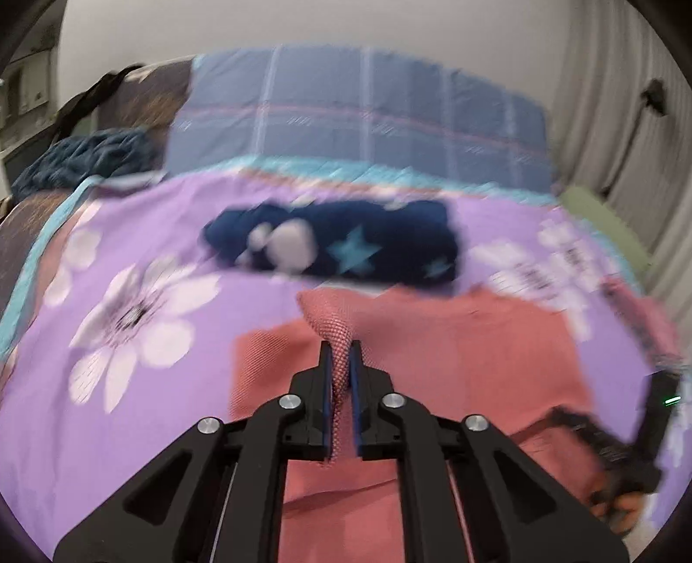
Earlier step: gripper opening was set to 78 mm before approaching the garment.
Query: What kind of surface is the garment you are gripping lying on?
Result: A bed
Query: Say the depth of the blue plaid quilt at (367, 120). (Unit: inches) Digits only.
Result: 28.0
Query: Between the purple flowered bedsheet at (128, 390) and the surface at (449, 236), which is nearer the lens?
Result: purple flowered bedsheet at (128, 390)
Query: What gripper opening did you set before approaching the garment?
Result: 78 mm
Query: How far off is the surface at (528, 209) from whoever took this picture? (Unit: inches) Digits only.
Result: 23.8
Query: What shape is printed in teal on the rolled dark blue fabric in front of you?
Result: A teal star is printed on the dark blue fabric.
Query: I need the actual distance from the blue plaid quilt at (367, 120) to the purple flowered bedsheet at (128, 390), not the on-screen one. (Unit: inches) Digits only.
Result: 33.3
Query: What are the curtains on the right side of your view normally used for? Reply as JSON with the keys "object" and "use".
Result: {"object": "curtains", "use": "covering a window to block light and give privacy"}
